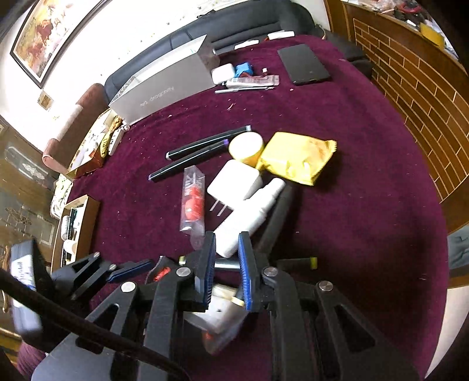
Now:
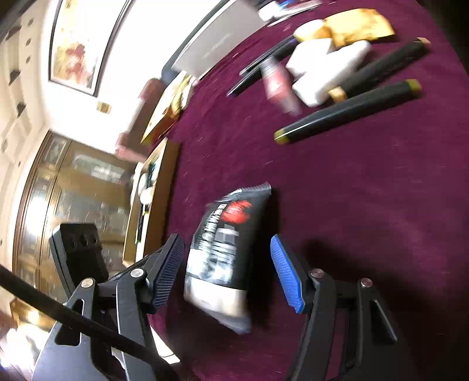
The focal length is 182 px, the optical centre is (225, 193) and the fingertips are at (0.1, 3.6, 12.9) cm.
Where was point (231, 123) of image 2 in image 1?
[146, 216]
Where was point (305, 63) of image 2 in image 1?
[225, 191]
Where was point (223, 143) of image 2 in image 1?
[136, 235]
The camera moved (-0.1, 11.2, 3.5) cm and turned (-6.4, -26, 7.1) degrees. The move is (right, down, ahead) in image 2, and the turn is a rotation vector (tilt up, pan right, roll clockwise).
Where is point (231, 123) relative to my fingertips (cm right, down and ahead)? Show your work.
In image 1: (146, 216)
Lens distortion: too large to triangulate
Depth: about 25.0 cm
Right of the camera: about 0.9 cm
Down from the camera: about -10.1 cm
Offset = (right, down, depth) - fingertips = (0.9, -10.1, 25.0) - (0.1, 3.6, 12.9) = (0.8, -13.7, 12.1) cm
Is that point where the fingertips would close? no
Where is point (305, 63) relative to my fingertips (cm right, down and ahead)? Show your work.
In image 1: (225, 191)
Lens distortion: too large to triangulate
Depth: about 13.6 cm
Right of the camera: about 8.2 cm
Down from the camera: about -13.3 cm
Offset = (right, down, depth) - fingertips = (8.2, -13.3, 13.6) - (0.1, 3.6, 12.9) = (8.1, -16.9, 0.7) cm
Is that point where the fingertips would close? no
